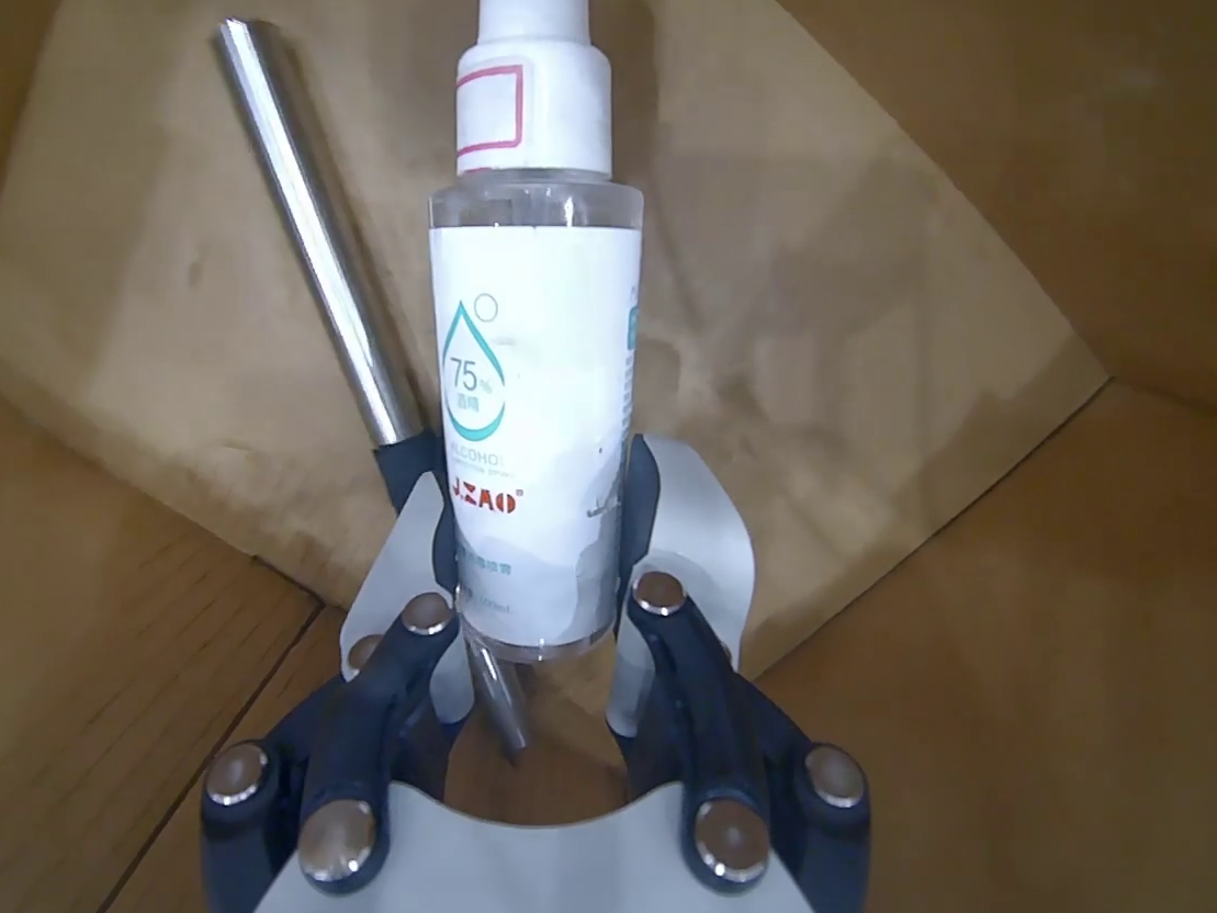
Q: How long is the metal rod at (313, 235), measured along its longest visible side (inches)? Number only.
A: 4.3
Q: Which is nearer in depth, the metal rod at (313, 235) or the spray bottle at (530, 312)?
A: spray bottle
